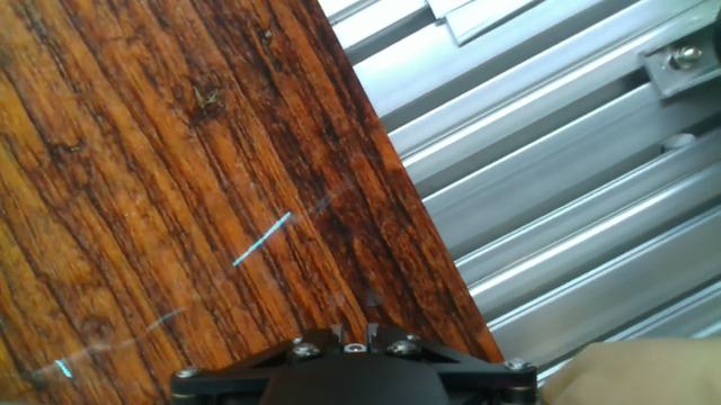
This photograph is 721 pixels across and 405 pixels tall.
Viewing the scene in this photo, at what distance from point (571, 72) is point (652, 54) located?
4.1cm

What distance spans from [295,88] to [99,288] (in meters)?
0.148

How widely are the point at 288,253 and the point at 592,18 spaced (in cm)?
20.0

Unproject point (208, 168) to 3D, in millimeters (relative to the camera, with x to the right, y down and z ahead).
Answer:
(-81, -16, 267)

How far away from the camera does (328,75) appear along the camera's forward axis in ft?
0.867

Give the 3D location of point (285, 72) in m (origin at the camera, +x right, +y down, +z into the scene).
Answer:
(-0.041, -0.065, 0.264)

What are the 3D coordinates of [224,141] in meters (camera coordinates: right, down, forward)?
(-0.073, -0.030, 0.266)

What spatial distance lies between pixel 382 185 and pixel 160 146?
4.62 inches

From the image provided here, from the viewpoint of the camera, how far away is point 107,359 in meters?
0.273

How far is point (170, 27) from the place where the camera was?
261mm

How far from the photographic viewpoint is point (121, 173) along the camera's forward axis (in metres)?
0.266

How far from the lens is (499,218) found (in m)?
0.272

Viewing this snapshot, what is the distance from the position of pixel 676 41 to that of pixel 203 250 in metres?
0.268

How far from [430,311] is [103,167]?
18.8cm

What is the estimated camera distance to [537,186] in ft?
0.889

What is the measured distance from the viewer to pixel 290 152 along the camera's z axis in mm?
267

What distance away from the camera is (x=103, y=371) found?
27.4 centimetres

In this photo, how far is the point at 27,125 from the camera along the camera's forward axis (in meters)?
0.264
